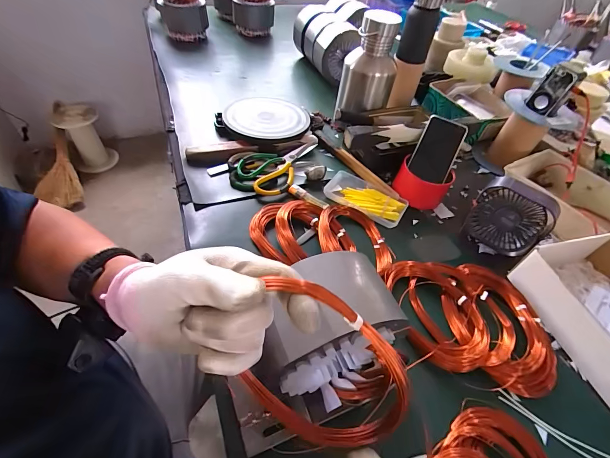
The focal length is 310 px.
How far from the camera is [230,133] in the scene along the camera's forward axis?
67.6 centimetres

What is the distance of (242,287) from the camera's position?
188 mm

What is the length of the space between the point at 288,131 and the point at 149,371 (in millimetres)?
533

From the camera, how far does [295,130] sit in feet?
2.267

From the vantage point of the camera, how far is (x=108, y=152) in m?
1.876

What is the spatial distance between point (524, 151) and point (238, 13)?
1.074 m

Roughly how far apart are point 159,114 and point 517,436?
212.1 centimetres

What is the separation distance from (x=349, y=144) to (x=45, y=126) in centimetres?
190.1

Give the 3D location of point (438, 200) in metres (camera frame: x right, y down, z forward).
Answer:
(0.268, -0.057, 0.622)

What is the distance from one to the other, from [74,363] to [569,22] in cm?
190.7

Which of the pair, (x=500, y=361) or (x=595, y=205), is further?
(x=595, y=205)

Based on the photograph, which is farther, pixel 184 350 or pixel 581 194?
pixel 581 194

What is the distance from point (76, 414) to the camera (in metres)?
0.288

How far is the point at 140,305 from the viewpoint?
8.51 inches

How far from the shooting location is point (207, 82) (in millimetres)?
965

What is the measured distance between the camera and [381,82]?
0.703m

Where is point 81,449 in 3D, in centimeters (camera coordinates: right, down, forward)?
(-20.2, 19.9, 28.1)

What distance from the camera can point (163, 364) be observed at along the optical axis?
52.6cm

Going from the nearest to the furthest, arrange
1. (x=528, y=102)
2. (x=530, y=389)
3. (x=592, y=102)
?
(x=530, y=389) < (x=528, y=102) < (x=592, y=102)

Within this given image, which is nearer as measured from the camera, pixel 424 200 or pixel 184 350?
pixel 184 350

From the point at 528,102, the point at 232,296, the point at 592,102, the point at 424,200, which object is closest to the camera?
the point at 232,296

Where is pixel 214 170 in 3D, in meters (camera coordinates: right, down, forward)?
(-0.185, -0.119, 0.637)

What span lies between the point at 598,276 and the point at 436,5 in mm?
661
